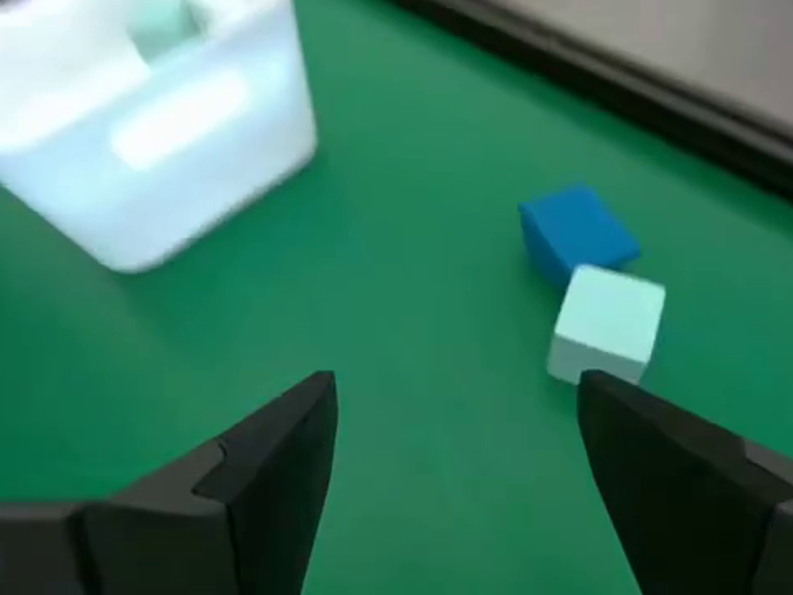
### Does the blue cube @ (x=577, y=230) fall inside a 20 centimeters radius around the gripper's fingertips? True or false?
true

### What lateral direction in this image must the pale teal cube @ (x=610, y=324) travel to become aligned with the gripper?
left

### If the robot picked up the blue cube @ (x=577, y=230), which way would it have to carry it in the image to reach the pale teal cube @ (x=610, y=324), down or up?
down

